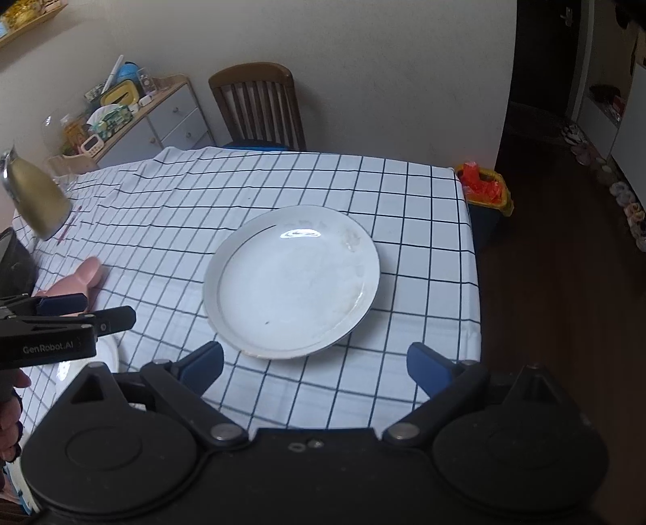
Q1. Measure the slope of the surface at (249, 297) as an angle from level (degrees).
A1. approximately 16 deg

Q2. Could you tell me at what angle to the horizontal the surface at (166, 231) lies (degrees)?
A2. approximately 0 deg

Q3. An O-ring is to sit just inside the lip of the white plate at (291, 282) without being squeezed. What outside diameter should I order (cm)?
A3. approximately 19.2 centimeters

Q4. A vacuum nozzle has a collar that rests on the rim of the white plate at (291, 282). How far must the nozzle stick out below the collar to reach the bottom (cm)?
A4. approximately 3.2 centimeters

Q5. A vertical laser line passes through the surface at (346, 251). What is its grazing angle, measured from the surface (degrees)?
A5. approximately 57 deg

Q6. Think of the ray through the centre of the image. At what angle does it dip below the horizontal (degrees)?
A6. approximately 53 deg

